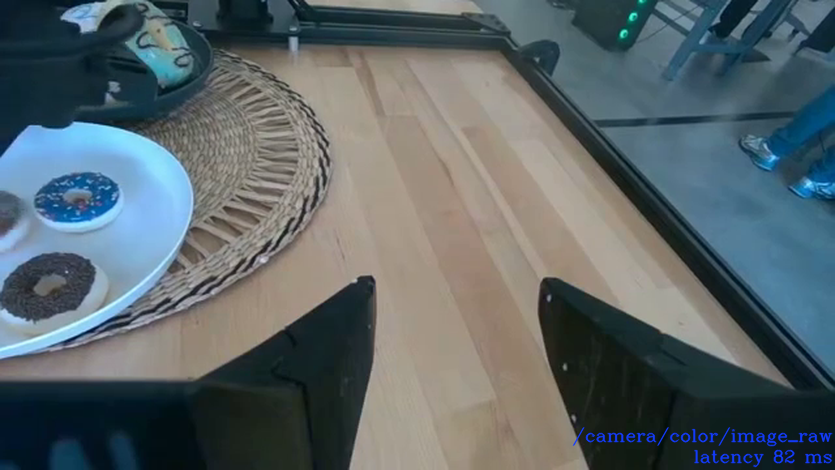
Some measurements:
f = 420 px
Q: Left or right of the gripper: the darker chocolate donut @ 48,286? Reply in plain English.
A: Looks like left.
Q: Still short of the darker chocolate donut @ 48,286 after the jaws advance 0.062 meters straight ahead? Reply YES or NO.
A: YES
